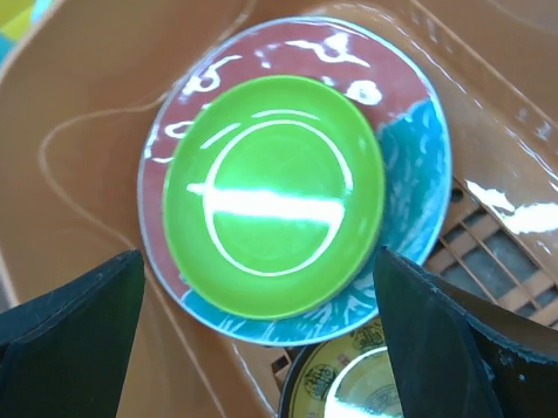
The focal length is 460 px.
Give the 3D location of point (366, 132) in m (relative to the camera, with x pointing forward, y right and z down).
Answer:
(0.258, 0.048, -0.042)

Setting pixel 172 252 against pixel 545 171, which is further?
pixel 172 252

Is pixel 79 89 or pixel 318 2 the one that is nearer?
pixel 79 89

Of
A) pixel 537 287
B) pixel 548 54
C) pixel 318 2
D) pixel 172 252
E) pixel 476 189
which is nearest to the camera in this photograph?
pixel 548 54

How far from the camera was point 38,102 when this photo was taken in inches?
11.01

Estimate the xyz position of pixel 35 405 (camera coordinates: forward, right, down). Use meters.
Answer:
(0.077, -0.042, 0.034)

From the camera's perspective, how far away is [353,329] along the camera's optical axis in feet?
0.851

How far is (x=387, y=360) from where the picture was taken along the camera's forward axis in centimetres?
27.6

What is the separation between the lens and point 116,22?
0.275m

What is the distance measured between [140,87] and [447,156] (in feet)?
0.693

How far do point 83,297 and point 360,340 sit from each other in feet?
0.698

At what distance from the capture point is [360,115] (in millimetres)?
260

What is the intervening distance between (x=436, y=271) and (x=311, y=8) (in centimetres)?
20.5

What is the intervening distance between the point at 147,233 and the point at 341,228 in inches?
5.64

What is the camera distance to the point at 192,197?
313 millimetres

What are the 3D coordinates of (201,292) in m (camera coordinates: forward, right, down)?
(0.295, -0.050, 0.053)

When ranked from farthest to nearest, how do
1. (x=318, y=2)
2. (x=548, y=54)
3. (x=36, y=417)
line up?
1. (x=318, y=2)
2. (x=548, y=54)
3. (x=36, y=417)

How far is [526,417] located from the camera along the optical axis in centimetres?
6.5

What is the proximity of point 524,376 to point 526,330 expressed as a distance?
0.78 inches

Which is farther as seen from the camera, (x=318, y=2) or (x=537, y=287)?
(x=318, y=2)

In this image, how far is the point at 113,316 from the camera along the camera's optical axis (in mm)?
116

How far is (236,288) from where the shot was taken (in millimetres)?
288

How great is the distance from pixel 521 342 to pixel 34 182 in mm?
286
